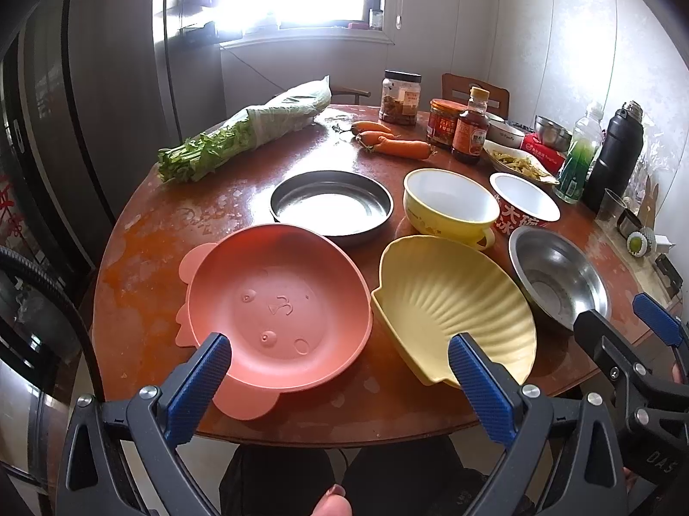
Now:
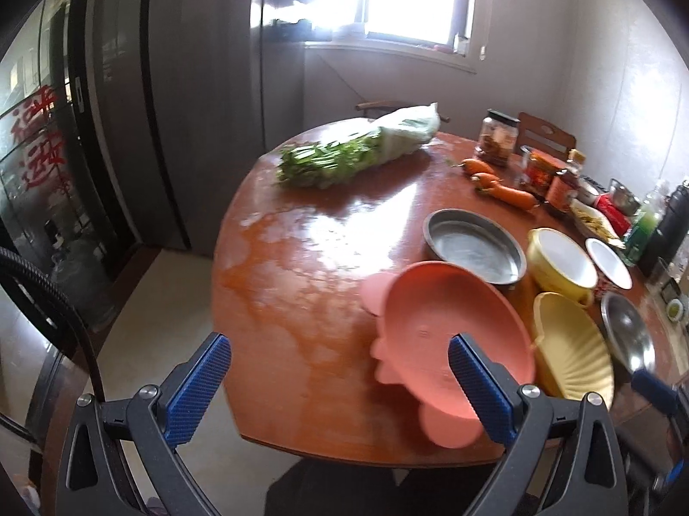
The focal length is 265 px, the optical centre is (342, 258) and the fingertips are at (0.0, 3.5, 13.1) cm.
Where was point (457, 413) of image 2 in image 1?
[254, 382]
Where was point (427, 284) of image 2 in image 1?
[254, 248]
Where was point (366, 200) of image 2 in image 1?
[239, 183]
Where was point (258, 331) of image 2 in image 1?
[118, 313]
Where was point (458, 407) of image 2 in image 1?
[262, 375]
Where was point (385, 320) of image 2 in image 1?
[193, 287]
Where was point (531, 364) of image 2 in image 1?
[367, 320]
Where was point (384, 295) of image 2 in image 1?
[198, 264]
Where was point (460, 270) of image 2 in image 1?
[292, 228]
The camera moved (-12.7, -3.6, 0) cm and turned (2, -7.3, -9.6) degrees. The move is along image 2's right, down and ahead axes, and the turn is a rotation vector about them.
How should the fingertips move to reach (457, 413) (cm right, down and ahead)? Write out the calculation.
Same point in image 1: (254, 382)
Lens distortion: too large to triangulate
Depth by eye ≈ 14.8 cm
Right of the camera ≈ 8.0 cm
Down from the camera ≈ 10.8 cm
Offset = (right, down, depth) − fingertips = (8.0, 10.8, 14.8) − (0.0, 3.5, 13.1) = (8.0, 7.3, 1.7) cm
Would closing now pinch that exact spot? no
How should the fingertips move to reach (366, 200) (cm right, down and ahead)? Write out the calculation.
Same point in image 1: (239, 183)
Lens distortion: too large to triangulate
Depth by eye ≈ 36.8 cm
Right of the camera ≈ 3.4 cm
Down from the camera ≈ -8.2 cm
Offset = (right, down, depth) − fingertips = (3.4, -8.2, 36.8) − (0.0, 3.5, 13.1) = (3.4, -11.7, 23.7) cm
Would closing now pinch that exact spot? no
